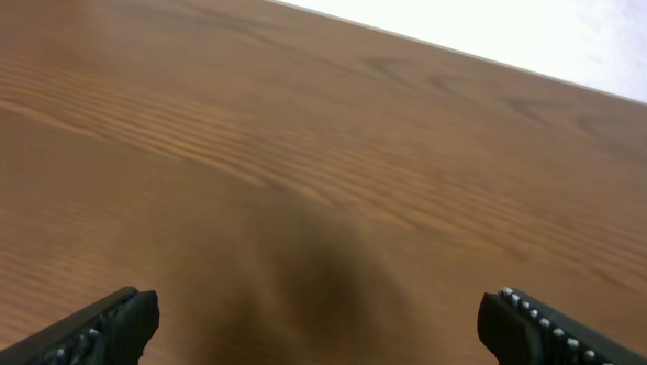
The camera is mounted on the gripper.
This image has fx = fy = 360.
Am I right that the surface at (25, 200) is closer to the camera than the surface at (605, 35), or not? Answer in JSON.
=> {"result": true}
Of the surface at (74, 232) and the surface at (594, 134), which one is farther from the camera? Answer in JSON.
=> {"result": "surface at (594, 134)"}
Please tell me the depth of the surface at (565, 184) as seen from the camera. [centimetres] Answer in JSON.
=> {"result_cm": 38.9}
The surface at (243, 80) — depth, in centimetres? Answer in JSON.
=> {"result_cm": 40.9}
